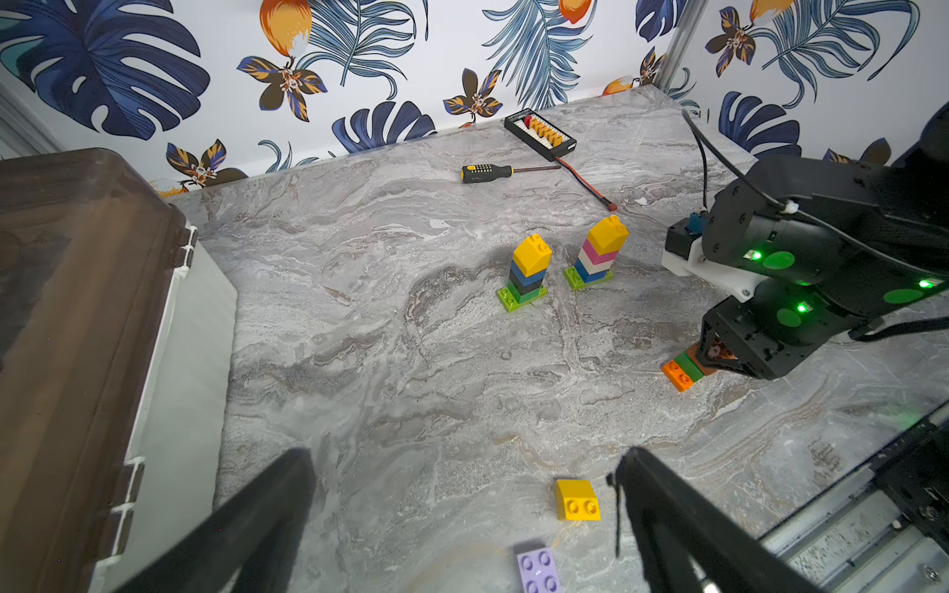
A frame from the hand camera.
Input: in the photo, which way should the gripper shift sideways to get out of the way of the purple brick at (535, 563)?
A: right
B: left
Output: B
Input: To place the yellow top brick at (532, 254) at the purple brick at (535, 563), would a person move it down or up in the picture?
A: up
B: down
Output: B
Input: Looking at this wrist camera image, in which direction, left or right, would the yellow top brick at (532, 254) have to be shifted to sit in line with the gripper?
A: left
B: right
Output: A
